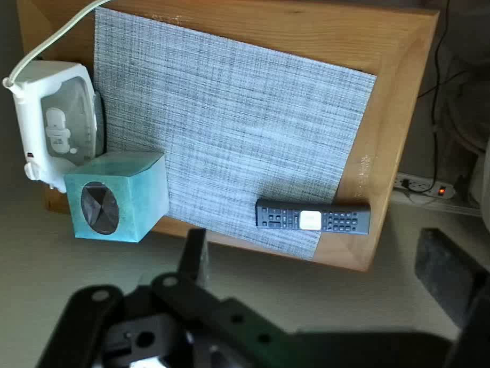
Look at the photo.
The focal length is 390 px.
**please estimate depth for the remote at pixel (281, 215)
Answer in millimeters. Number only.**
658

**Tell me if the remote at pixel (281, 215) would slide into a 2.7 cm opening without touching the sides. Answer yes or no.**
no

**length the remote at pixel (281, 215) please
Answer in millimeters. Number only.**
185

